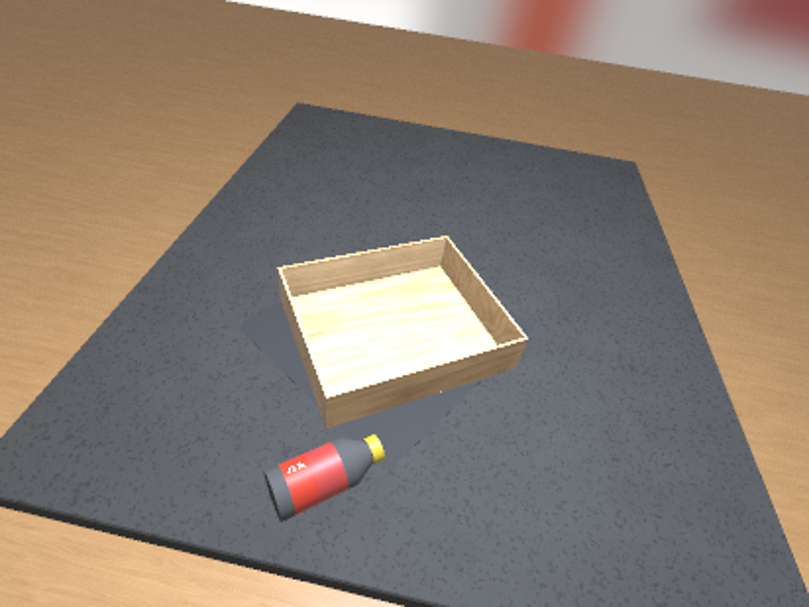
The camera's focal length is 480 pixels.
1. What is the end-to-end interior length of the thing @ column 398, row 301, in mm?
272 mm
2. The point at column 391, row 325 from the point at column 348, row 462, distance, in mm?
252 mm
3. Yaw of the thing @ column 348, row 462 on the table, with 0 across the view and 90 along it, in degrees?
30 degrees
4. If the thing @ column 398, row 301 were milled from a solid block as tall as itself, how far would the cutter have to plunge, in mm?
62 mm
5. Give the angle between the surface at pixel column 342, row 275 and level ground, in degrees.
89 degrees
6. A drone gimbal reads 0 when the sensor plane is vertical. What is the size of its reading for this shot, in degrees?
44 degrees
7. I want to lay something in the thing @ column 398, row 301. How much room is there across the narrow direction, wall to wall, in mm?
227 mm
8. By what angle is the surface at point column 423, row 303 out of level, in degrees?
0 degrees
